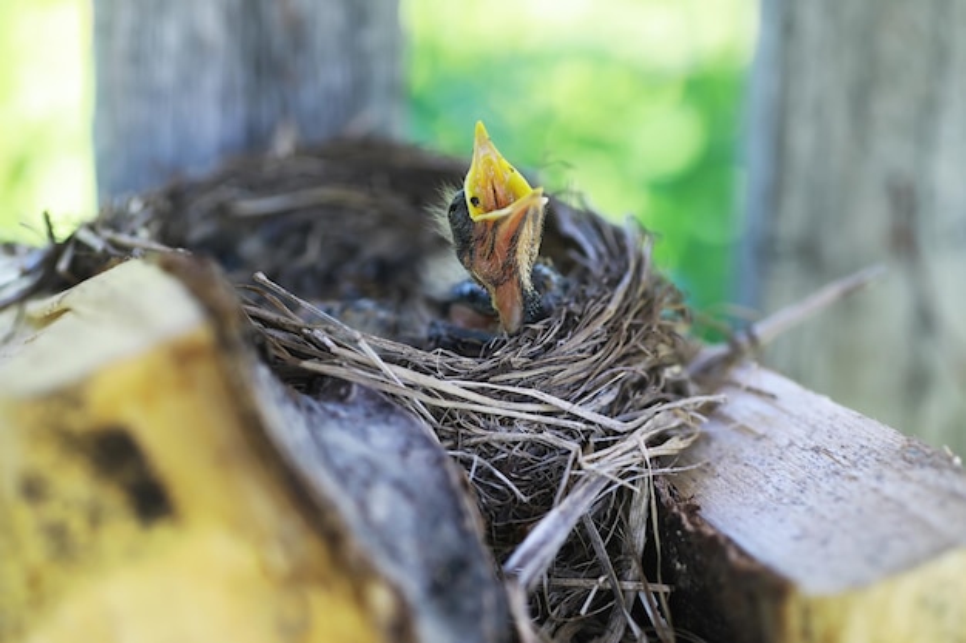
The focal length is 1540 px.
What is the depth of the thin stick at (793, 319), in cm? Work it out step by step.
Endpoints: (688, 370), (885, 268)
Real span ≈ 6.5 cm
Span in the image = √((885 − 688)² + (370 − 268)²) = 222 px
Depth = focal length × real span / span in the image = 1540 × 6.5 / 222 = 45.1 cm
